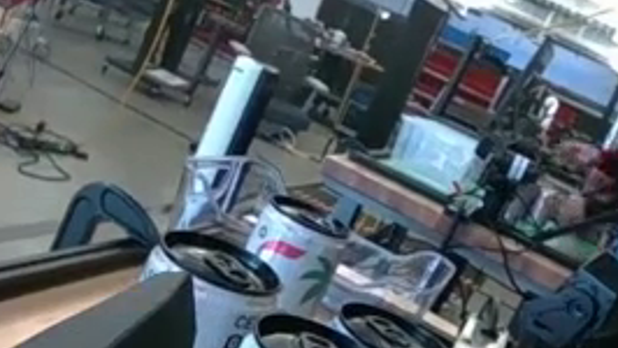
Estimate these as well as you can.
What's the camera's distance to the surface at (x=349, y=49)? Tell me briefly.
Close to 4.60 meters.
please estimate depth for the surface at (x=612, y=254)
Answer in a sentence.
It's about 0.71 meters away.
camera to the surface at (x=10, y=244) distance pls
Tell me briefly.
2.92 meters from the camera.
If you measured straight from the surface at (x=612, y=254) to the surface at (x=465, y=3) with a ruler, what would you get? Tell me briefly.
Close to 4.30 meters.
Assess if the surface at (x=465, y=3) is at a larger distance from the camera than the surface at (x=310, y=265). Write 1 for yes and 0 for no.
1
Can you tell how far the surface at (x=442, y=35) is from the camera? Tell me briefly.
Looks like 4.66 meters.
